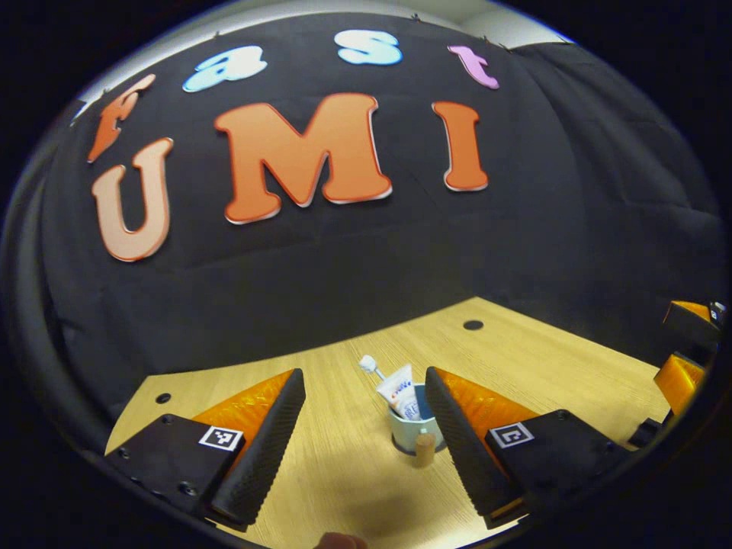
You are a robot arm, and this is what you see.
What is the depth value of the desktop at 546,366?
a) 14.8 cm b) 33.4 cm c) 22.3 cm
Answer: b) 33.4 cm
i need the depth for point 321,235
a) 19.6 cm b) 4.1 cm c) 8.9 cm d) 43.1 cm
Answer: d) 43.1 cm
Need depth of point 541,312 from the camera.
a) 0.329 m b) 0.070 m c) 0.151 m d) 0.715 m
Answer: d) 0.715 m
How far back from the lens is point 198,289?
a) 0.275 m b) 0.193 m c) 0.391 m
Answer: c) 0.391 m
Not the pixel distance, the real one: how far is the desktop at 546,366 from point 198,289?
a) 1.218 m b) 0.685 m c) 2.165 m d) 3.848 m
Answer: b) 0.685 m
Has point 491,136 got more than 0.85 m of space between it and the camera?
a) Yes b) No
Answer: b) No
